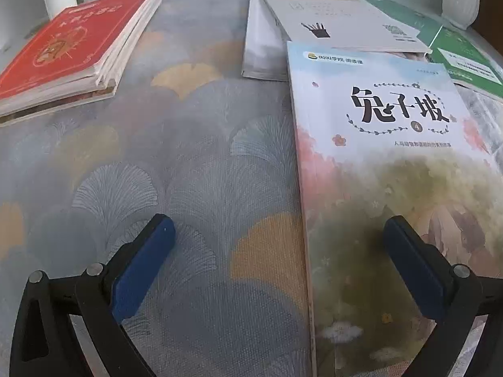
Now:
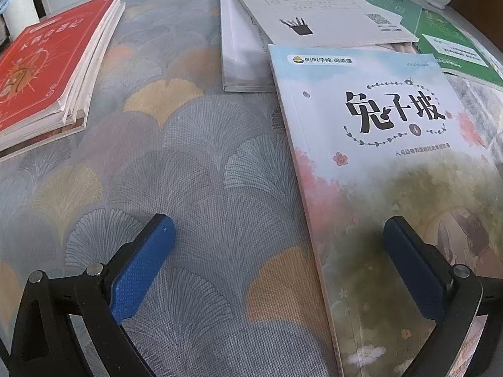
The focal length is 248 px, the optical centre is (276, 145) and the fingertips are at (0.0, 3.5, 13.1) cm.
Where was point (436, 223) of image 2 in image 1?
[429, 213]
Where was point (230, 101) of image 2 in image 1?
[246, 85]
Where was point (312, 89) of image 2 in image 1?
[321, 81]
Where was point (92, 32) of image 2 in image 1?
[129, 17]
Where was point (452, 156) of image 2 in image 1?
[453, 155]
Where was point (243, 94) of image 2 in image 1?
[258, 81]
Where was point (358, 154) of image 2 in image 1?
[357, 139]
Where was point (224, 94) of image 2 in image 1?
[242, 79]
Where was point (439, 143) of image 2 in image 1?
[440, 141]
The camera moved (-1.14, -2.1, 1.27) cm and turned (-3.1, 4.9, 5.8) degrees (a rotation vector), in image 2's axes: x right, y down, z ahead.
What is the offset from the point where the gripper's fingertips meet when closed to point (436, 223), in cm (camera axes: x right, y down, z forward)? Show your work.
Same point in image 1: (429, 213)
Lens distortion: too large to triangulate
Estimated depth: about 11.7 cm
Right of the camera: about 9.3 cm
Down from the camera: about 4.6 cm
From the fingertips = (right, down, depth) - fingertips = (9.3, 4.6, 11.7) - (0.0, 3.5, 13.1) = (9.3, 1.1, -1.4) cm
Between the fingers? no
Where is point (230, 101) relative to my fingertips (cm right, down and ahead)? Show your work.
Same point in image 1: (246, 85)
Lens distortion: small
Without the rotation = (246, 85) rotated by (3.1, -4.9, -5.8) degrees = (217, 74)
Shift in y = 74 - 101 = -27 px
Pixels from centre = 74 - 145 = -71 px
Depth = (focal length * move down - pixels from centre * move ahead) / shift = (248 * (-2.1) - (-71) * 1.27) / (-27) = (-520.8 - (-90.17)) / (-27) = -430.63 / (-27) = 15.9 cm
Right of the camera = (x - centre x) * depth / focal length = (230 - 276) * 15.9 / 248 = -2.9 cm
Down from the camera = (y - centre y) * depth / focal length = (101 - 145) * 15.9 / 248 = -2.8 cm
From the fingertips = (right, down, depth) - fingertips = (-2.9, -2.8, 15.9) - (0.0, 3.5, 13.1) = (-2.9, -6.3, 2.8) cm
Between the fingers? no
